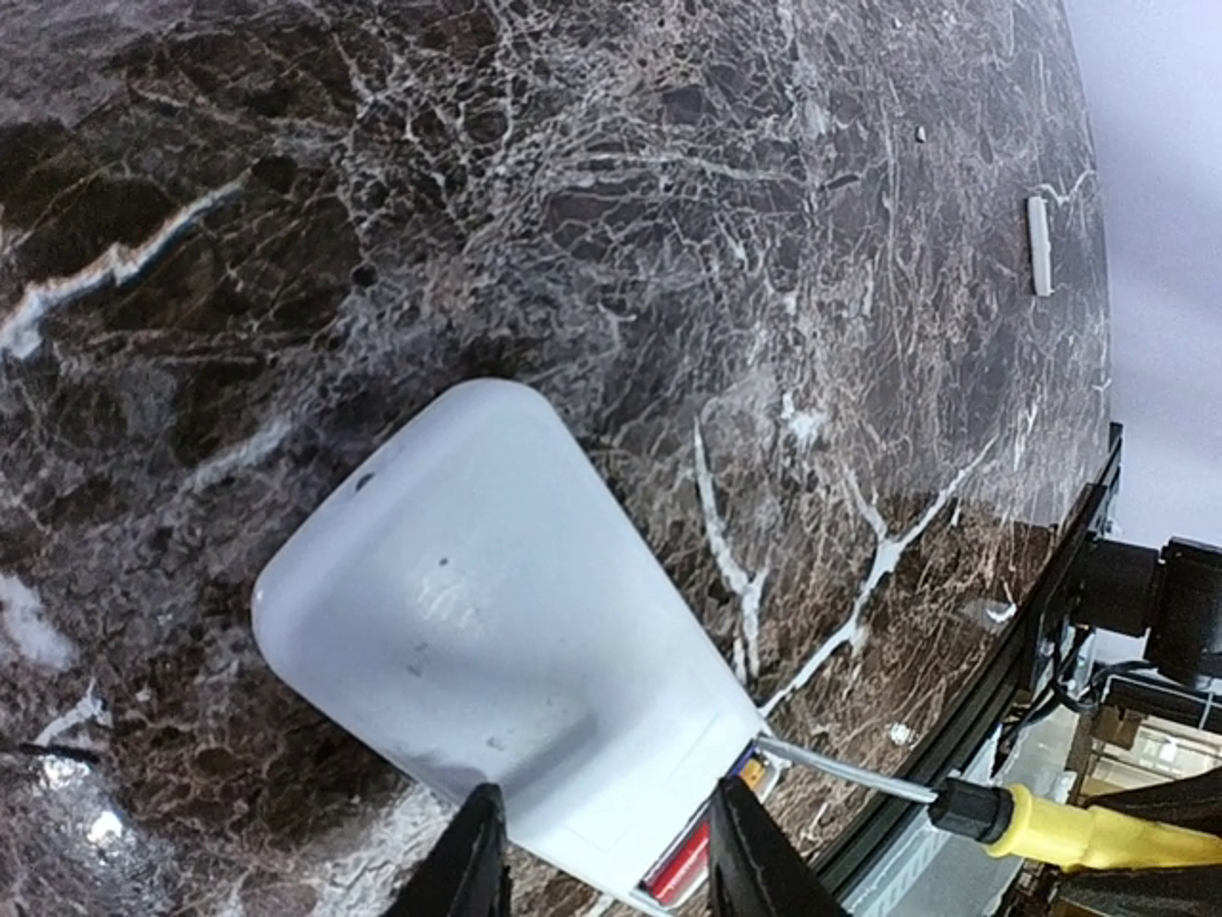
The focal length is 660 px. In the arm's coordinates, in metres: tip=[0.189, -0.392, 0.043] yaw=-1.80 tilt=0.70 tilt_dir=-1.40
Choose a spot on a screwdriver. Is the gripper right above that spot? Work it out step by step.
Screwdriver: at (1016, 822)
Where the gripper would land: (565, 773)
Gap right in the picture ~ 0.087 m
Gap up in the picture ~ -0.036 m
Picture right, in the arm's axes = (cos(yaw), sin(yaw)) = (cos(-1.80), sin(-1.80)) = (-0.227, -0.974)
Picture up, in the arm's axes = (-sin(yaw), cos(yaw)) = (0.974, -0.227)
Move = gap right * picture right + gap up * picture up = 0.087 * (-0.227, -0.974) + (-0.036) * (0.974, -0.227) = (-0.055, -0.077) m
New position = tip + move = (0.189, -0.392) + (-0.055, -0.077) = (0.134, -0.469) m
Distance to move = sqrt((-0.055)**2 + (-0.077)**2) = 0.095 m
Lined up (within 0.02 m)? 0.095 >= 0.02, so no
